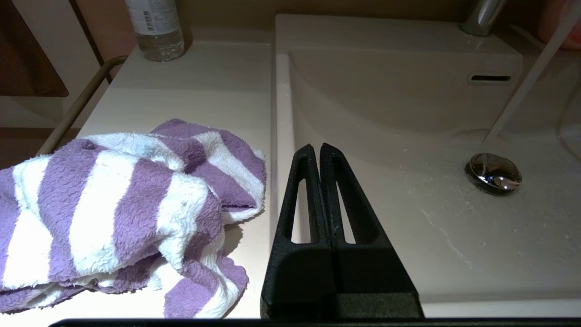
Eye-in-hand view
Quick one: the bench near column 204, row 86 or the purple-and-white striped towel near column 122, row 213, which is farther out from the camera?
the bench
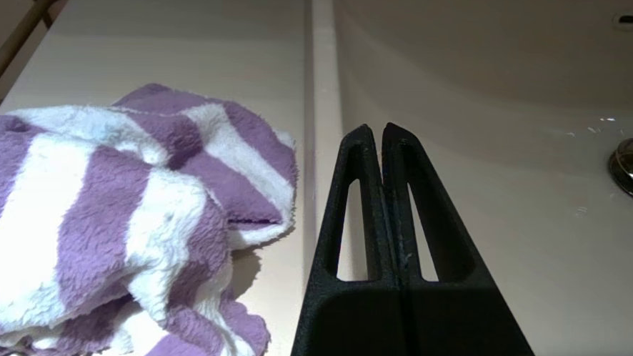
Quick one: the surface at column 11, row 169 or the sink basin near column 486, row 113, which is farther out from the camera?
the sink basin near column 486, row 113
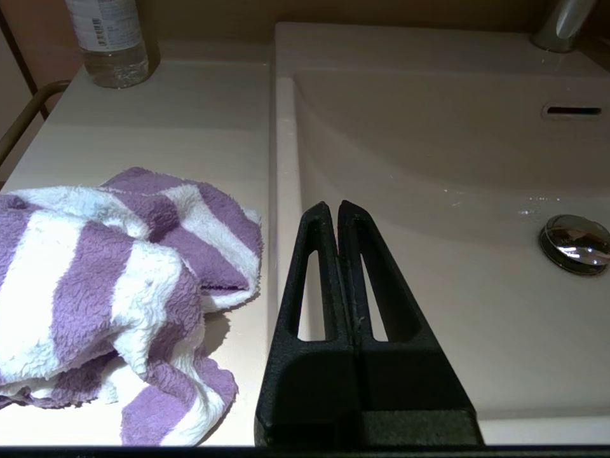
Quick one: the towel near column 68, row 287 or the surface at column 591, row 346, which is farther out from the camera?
the surface at column 591, row 346
